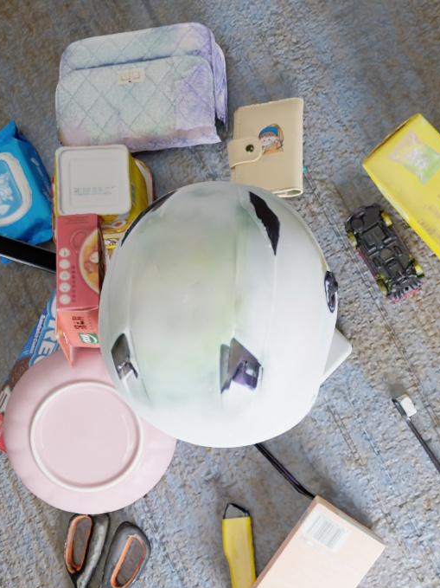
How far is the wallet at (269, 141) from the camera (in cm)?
87.2
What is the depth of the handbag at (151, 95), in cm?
90.1
